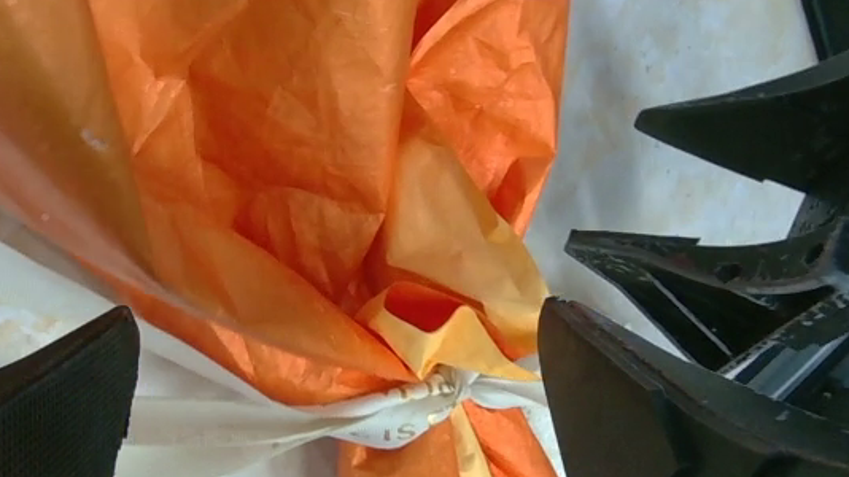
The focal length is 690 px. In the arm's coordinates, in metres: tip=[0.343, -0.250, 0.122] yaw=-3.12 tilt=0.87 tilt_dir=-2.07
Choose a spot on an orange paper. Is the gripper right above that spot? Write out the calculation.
Orange paper: pixel (253, 112)
Where the gripper would land: (250, 275)
Error right in the image ~ 0.003 m
Error up in the image ~ 0.046 m
Image right, in the arm's axes = (cos(yaw), sin(yaw)) = (cos(-3.12), sin(-3.12)) = (-1.000, -0.022)
Image up, in the arm's axes = (-sin(yaw), cos(yaw)) = (0.022, -1.000)
Move = error right * image right + error up * image up = 0.003 * (-1.000, -0.022) + 0.046 * (0.022, -1.000) = (-0.002, -0.046) m
Target = tip + move = (0.343, -0.250) + (-0.002, -0.046) = (0.341, -0.296) m
Length of the move = sqrt((-0.002)**2 + (-0.046)**2) = 0.046 m
Lined up (within 0.02 m)? 0.046 >= 0.02, so no
